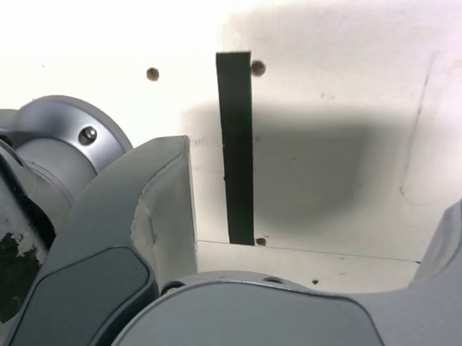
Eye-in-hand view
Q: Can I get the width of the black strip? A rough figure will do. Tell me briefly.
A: The black strip is approximately 20 millimetres in width.
